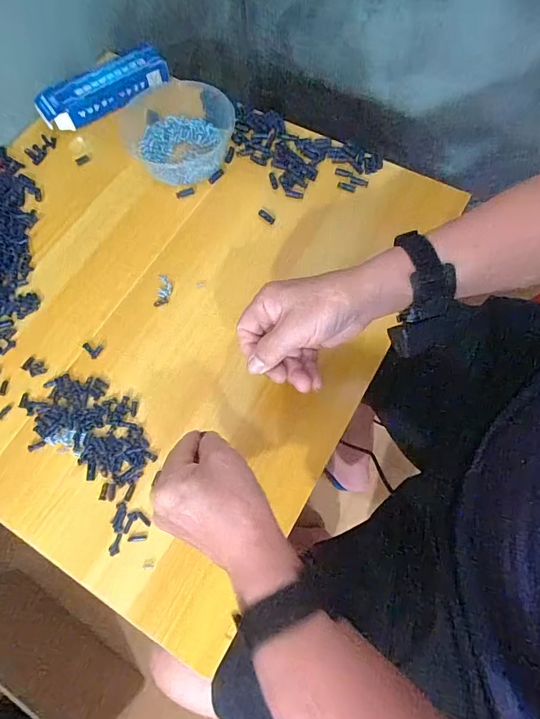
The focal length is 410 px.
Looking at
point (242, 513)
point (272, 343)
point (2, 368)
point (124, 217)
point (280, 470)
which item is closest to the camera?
point (242, 513)

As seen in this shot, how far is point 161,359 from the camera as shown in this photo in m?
0.454

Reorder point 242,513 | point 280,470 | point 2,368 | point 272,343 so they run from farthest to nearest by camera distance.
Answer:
point 2,368 → point 280,470 → point 272,343 → point 242,513

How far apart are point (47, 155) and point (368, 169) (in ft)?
1.426

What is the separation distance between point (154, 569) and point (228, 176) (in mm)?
459

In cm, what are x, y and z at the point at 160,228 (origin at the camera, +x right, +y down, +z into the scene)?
(-13.6, -16.3, 50.8)

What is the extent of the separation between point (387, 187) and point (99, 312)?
38.7 centimetres

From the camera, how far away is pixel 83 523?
39.9cm

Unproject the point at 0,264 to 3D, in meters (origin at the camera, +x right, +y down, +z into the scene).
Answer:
(-0.323, -0.114, 0.491)

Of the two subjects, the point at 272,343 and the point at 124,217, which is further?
the point at 124,217

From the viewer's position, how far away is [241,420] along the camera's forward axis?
0.424m

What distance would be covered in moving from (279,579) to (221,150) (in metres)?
0.505

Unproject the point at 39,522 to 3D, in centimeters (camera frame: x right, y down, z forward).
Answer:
(-22.5, 15.9, 40.0)

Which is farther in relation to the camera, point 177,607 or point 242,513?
point 177,607

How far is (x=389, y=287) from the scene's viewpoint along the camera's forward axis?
1.105 feet

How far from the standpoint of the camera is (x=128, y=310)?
475 mm

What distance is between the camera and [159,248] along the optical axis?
0.500m

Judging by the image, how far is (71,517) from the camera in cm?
40.1

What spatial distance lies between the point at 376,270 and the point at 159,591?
347 mm

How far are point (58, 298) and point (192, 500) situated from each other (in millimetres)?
327

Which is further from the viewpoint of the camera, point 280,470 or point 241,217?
point 241,217

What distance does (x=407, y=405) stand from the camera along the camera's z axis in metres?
0.431

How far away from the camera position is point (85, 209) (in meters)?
0.526
